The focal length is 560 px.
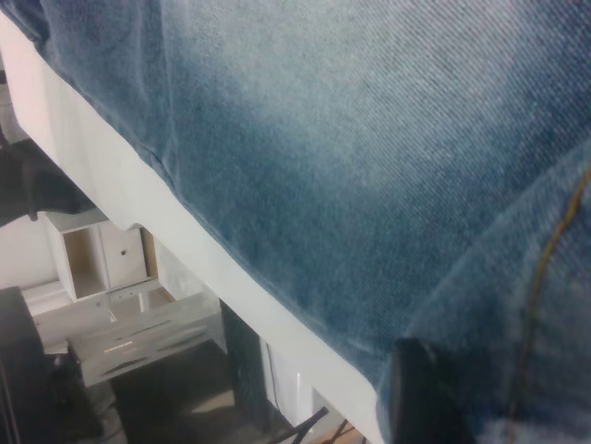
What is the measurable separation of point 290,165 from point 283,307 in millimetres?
63

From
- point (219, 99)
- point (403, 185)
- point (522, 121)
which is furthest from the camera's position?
point (219, 99)

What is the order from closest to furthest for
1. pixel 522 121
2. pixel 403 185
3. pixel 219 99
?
pixel 522 121 < pixel 403 185 < pixel 219 99

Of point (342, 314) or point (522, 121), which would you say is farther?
point (342, 314)

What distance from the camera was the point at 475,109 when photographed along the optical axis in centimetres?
12.7

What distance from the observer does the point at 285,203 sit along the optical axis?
0.200 meters

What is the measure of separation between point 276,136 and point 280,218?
0.099 feet

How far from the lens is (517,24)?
115mm

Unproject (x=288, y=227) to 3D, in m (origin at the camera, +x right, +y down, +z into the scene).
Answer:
(-0.001, 0.000, 0.201)

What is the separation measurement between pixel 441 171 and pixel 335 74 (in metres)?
0.045

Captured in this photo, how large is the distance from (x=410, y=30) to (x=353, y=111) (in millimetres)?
29

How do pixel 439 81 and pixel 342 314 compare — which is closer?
pixel 439 81

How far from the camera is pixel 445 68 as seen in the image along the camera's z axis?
13.1 centimetres

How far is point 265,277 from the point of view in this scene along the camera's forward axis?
0.215 metres

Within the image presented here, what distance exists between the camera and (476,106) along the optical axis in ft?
0.415

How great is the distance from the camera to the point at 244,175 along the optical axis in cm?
21.7

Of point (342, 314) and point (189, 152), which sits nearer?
point (342, 314)

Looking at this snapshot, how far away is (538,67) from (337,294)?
0.095 metres

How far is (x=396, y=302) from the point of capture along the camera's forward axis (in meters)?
0.162

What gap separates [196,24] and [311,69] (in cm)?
6.8

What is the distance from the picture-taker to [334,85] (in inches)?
6.39

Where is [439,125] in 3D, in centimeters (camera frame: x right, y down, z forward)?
(3.6, -2.4, 13.5)

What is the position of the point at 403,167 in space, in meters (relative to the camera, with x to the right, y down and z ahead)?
(0.030, -0.015, 0.148)
